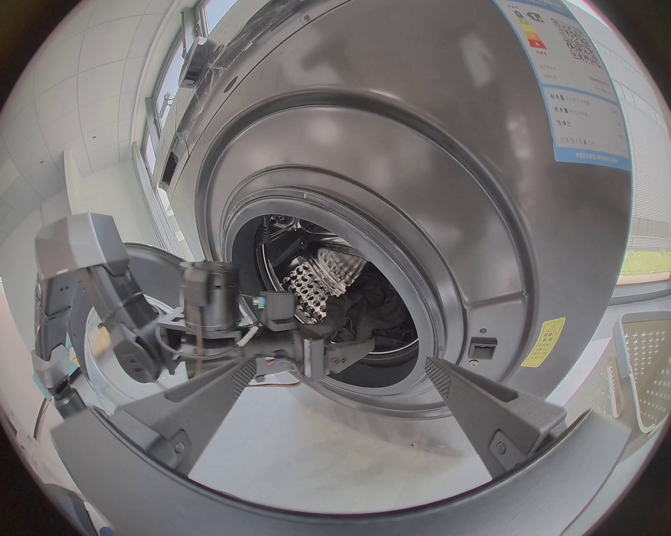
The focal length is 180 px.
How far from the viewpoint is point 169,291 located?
242mm

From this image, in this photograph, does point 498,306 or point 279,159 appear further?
point 279,159

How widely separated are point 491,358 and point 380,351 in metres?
0.199

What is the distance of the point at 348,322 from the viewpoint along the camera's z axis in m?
0.355

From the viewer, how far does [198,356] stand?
0.127m

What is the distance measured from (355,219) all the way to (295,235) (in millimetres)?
429

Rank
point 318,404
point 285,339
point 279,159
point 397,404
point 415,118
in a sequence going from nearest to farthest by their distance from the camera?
point 415,118
point 279,159
point 285,339
point 397,404
point 318,404

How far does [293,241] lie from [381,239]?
0.428 meters

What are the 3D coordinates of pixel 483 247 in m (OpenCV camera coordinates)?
(0.082, -0.011, 0.084)

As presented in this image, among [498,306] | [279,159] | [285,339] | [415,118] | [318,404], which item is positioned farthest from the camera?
[318,404]

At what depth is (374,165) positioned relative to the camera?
3.67 inches

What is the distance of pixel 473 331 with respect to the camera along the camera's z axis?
114 mm

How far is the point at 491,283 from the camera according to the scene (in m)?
0.091

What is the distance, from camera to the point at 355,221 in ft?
0.388

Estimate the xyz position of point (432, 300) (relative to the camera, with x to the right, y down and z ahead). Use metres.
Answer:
(0.069, 0.024, 0.120)

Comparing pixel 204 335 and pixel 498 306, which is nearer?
pixel 498 306

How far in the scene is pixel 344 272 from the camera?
554mm

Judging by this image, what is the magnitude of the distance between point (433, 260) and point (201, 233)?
1.066ft

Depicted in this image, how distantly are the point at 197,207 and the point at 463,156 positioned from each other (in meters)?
0.304

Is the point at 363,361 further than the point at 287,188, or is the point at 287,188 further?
the point at 363,361

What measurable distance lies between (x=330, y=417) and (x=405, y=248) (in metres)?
0.607

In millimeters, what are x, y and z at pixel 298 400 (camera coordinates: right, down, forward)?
(-137, 479, 557)

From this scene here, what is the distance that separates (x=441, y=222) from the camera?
3.59 inches
